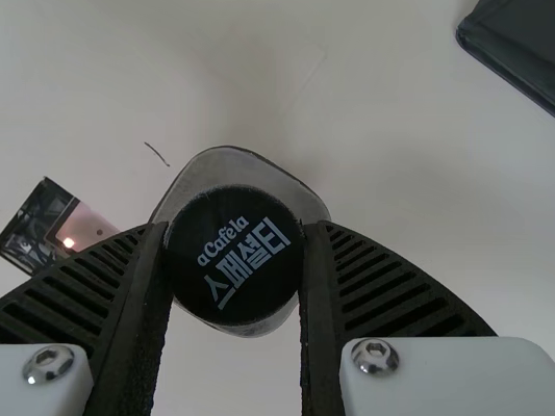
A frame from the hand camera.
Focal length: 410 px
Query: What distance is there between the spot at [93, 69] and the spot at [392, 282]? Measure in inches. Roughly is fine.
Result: That's roughly 10 in.
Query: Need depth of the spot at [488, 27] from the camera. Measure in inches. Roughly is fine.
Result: Looks like 11 in.
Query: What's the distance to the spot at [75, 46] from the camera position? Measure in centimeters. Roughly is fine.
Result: The camera is 26 cm from the spot at [75, 46].
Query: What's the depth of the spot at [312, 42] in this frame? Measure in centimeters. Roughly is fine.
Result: About 28 cm.
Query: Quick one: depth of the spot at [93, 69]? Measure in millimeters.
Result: Looks like 265 mm.
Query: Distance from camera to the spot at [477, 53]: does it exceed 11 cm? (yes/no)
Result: Yes
